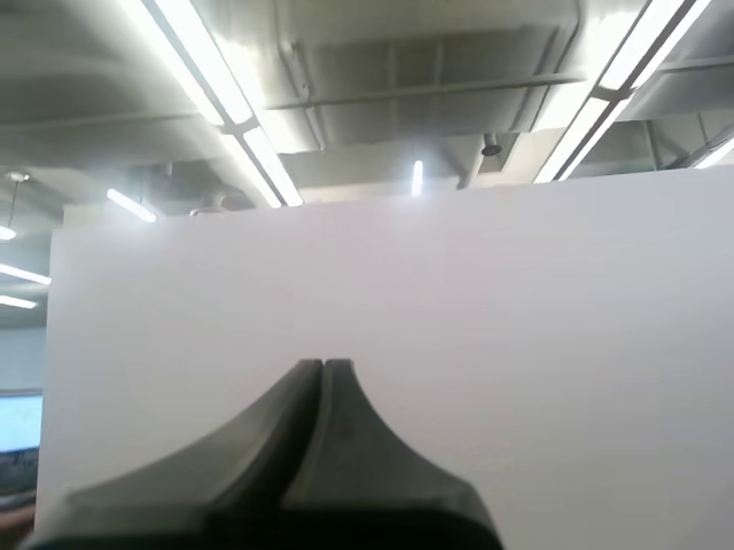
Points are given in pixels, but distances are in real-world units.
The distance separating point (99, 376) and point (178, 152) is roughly 255 cm.
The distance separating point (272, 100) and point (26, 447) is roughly 309 cm.
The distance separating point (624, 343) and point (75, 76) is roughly 255 cm.
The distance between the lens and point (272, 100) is 236 cm.
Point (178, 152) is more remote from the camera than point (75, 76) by 71 cm.
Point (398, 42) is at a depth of 203 cm.
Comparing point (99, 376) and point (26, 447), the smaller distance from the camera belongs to point (99, 376).
